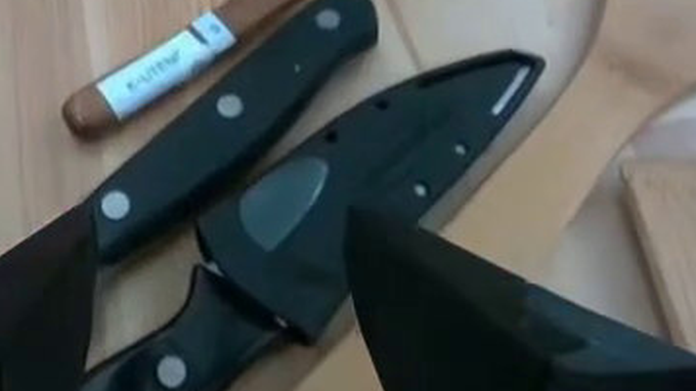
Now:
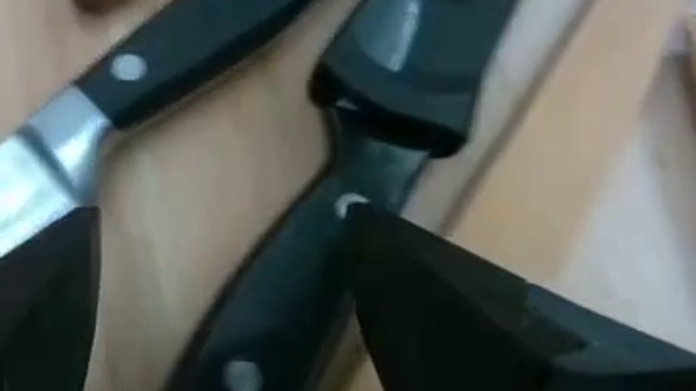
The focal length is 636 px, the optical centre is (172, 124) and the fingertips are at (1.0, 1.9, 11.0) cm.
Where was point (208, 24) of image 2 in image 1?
[185, 161]
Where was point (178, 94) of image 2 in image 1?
[158, 228]
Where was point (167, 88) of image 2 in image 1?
[146, 226]
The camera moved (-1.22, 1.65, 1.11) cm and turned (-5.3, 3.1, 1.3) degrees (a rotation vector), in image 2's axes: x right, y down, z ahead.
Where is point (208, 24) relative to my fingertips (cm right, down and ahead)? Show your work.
In image 1: (185, 161)
Lens distortion: small
Without the rotation = (185, 161) rotated by (5.3, -3.1, -1.3) degrees = (151, 102)
Shift in y = 102 - 24 = 78 px
Pixels from centre = 102 - 124 = -22 px
Depth = (focal length × move down - pixels from centre × move ahead) / shift = (636 × 1.65 - (-22) × 1.11) / 78 = (1049.4 - (-24.42)) / 78 = 1073.82 / 78 = 13.8 cm
Right of the camera = (x - centre x) × depth / focal length = (208 - 172) × 13.8 / 636 = 0.8 cm
Down from the camera = (y - centre y) × depth / focal length = (24 - 124) × 13.8 / 636 = -2.2 cm
Offset = (right, down, depth) - fingertips = (0.8, -2.2, 13.8) - (1.0, 1.9, 11.0) = (-0.2, -4.1, 2.8) cm
If I closed now, would that point be between the fingertips? no
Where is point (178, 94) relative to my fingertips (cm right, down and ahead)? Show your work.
In image 1: (158, 228)
Lens distortion: small
Without the rotation = (158, 228) rotated by (5.3, -3.1, -1.3) degrees = (125, 169)
Shift in y = 169 - 94 = 75 px
Pixels from centre = 169 - 124 = 45 px
Depth = (focal length × move down - pixels from centre × move ahead) / shift = (636 × 1.65 - 45 × 1.11) / 75 = (1049.4 - 49.95) / 75 = 999.45 / 75 = 13.3 cm
Right of the camera = (x - centre x) × depth / focal length = (178 - 172) × 13.3 / 636 = 0.1 cm
Down from the camera = (y - centre y) × depth / focal length = (94 - 124) × 13.3 / 636 = -0.6 cm
Offset = (right, down, depth) - fingertips = (0.1, -0.6, 13.3) - (1.0, 1.9, 11.0) = (-0.9, -2.5, 2.3) cm
If I closed now, would that point be between the fingertips? no
